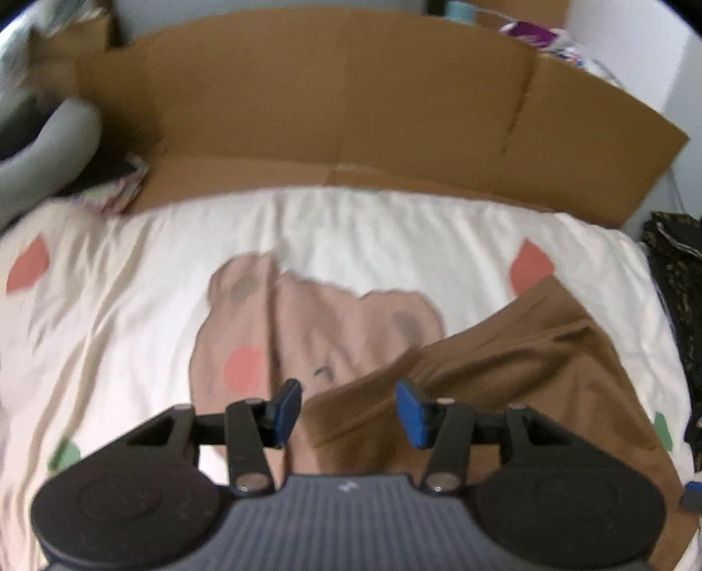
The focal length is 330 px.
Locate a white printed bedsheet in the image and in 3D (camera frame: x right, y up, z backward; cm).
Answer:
(132, 286), at (-19.1, 1.9, -24.0)

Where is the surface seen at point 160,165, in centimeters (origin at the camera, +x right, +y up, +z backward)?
(-28.1, 21.2, -39.2)

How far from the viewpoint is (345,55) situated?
10.58 inches

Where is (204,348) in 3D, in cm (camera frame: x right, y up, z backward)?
(-10.8, -3.1, -22.5)

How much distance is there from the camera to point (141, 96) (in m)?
0.316

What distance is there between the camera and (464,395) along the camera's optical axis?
20.6 centimetres

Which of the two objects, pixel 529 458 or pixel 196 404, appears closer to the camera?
pixel 529 458

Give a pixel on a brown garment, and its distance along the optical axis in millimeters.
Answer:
(505, 374), 213 millimeters

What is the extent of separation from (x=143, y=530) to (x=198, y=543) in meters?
0.011

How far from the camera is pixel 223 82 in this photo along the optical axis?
0.308 metres

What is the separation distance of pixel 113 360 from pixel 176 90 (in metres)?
0.349

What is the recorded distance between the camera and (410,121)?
322 mm

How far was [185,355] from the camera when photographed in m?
0.219

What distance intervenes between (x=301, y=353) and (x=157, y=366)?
113mm

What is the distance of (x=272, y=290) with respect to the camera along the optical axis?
0.250 m

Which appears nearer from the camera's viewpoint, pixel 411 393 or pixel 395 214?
pixel 411 393

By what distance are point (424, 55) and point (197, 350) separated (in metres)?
0.350

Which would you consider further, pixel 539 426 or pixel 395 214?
pixel 395 214

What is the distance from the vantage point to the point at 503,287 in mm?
268
